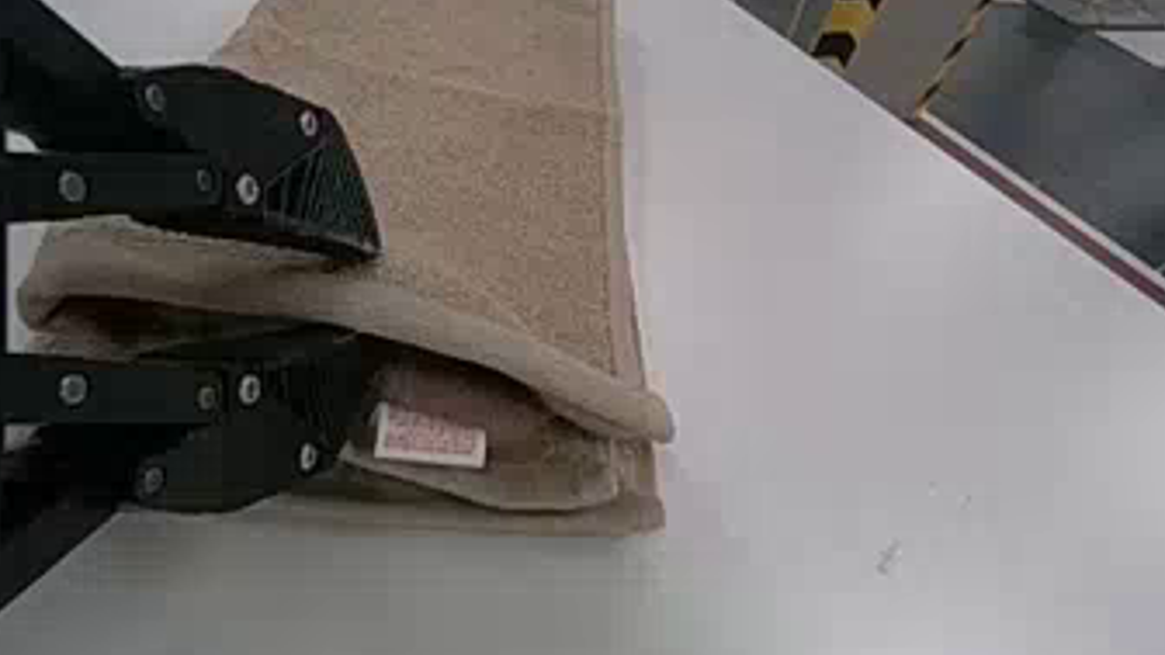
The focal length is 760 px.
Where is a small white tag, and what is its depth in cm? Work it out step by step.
Location: (421, 438)
Endpoints: (380, 430), (483, 443)
Size in the image = sqrt((483 - 380)^2 + (443 - 430)^2) = 104 px
Actual size: about 2.7 cm
Depth = focal length * actual size / size in the image = 760 * 2.7 / 104 = 19.7 cm
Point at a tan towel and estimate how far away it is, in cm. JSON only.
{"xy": [428, 32], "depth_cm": 38.6}
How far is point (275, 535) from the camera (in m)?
0.187
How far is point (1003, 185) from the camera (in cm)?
278.9
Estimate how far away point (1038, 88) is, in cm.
398.6
